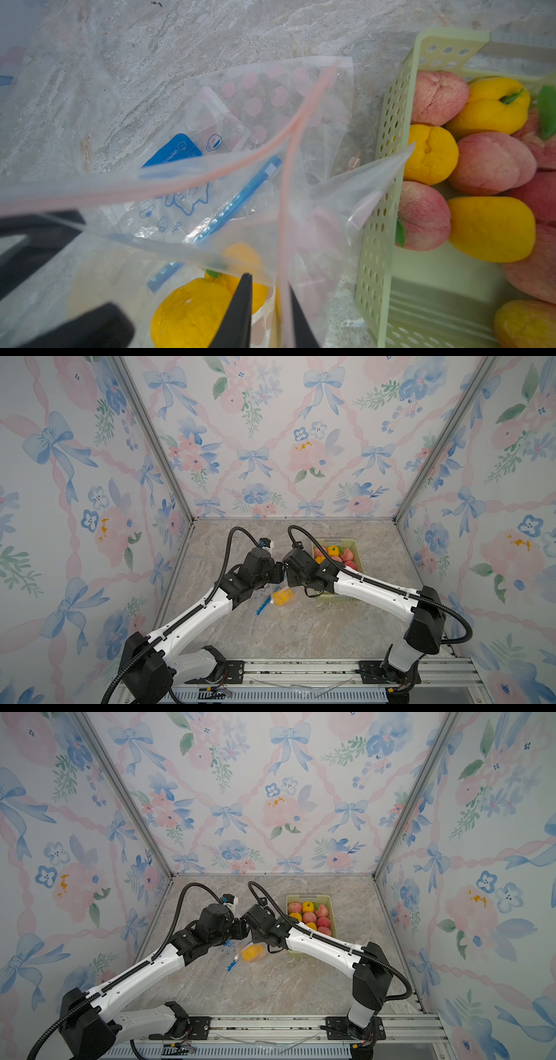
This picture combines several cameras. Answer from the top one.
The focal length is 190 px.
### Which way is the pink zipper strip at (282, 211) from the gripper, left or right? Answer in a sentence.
Relative to my fingers, the pink zipper strip at (282, 211) is on my right.

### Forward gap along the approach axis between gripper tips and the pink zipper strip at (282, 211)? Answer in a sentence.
Moving straight along its axis, the tool tip reaches the level of the pink zipper strip at (282, 211) after 0.147 meters.

